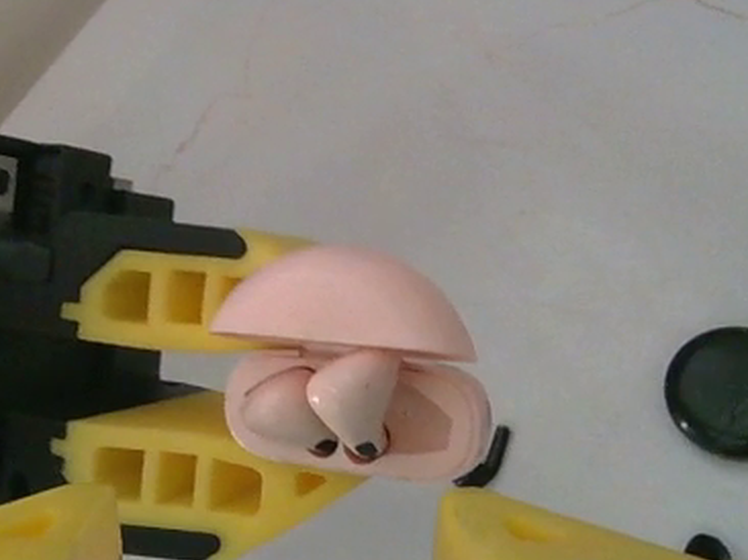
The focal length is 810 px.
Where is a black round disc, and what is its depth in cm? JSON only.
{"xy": [740, 391], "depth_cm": 28.7}
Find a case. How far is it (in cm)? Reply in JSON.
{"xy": [424, 442], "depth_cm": 12.0}
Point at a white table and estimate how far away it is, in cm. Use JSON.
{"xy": [638, 113], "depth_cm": 37.1}
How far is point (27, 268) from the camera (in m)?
0.16
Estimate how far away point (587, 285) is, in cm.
35.0
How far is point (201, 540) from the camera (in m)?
0.15
